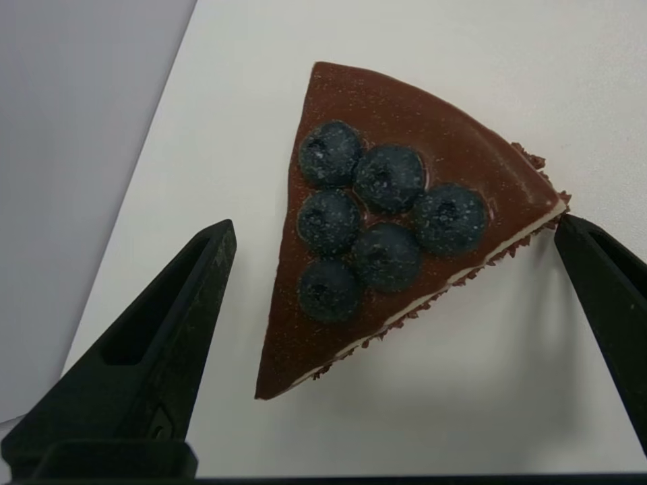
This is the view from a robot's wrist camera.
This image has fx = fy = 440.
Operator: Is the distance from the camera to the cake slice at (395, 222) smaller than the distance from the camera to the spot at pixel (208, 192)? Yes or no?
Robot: Yes.
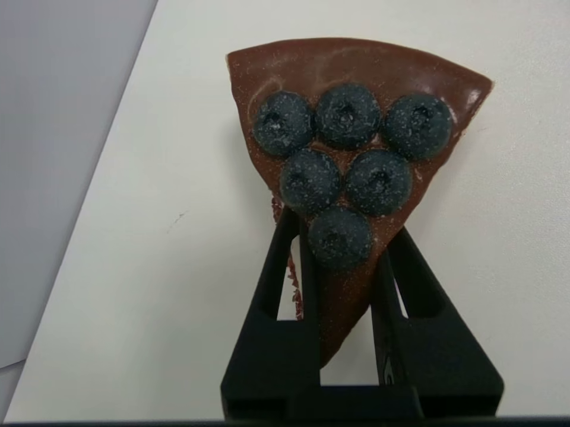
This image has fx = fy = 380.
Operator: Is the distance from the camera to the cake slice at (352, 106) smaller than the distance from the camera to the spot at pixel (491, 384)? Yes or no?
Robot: No.
